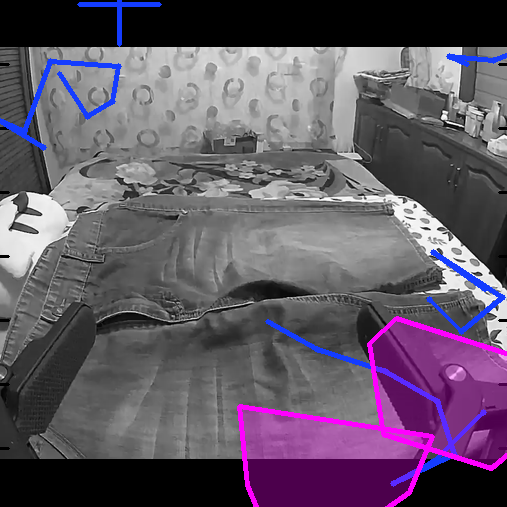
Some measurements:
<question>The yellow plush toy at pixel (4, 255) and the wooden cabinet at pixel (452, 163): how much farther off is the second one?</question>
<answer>About 82.4 cm.</answer>
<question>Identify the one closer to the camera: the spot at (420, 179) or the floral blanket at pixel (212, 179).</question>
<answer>Pretty sure it's the floral blanket at pixel (212, 179).</answer>
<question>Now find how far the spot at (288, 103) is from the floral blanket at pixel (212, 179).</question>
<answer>I'd say 112.4 cm.</answer>
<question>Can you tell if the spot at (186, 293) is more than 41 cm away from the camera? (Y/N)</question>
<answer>N</answer>
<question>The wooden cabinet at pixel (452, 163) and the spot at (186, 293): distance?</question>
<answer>Somewhere around 155.6 cm.</answer>
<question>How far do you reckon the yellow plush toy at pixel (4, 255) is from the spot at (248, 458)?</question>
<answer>They're about 60.6 cm apart.</answer>
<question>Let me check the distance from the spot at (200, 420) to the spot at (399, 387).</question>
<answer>Roughly 18.7 cm in a straight line.</answer>
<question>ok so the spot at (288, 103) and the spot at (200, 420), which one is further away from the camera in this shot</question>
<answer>I'd go with the spot at (288, 103).</answer>
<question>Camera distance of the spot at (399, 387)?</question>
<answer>Its depth is about 8.0 cm.</answer>
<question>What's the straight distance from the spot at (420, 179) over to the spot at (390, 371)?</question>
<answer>Best guess: 182.1 cm.</answer>
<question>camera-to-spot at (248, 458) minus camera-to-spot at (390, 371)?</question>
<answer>10.9 cm.</answer>
